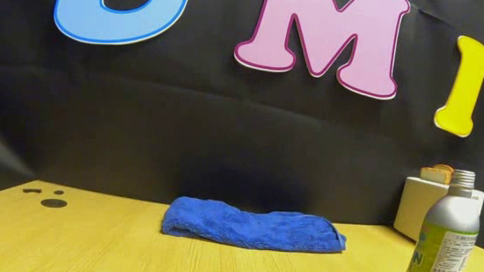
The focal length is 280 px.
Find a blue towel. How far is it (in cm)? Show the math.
Location: (198, 218)
Edges: (164, 214), (345, 240)
Size in pixels = sqrt((345 - 164)^2 + (240 - 214)^2) = 183 px
Physical size: about 32.3 cm
Distance from the camera = focal length * physical size / size in pixels = 280 * 32.3 / 183 = 49.4 cm
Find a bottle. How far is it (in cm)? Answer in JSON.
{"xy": [448, 233], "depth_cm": 20.4}
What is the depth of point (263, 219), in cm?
55.8
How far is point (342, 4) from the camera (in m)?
0.477
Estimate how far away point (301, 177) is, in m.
0.602
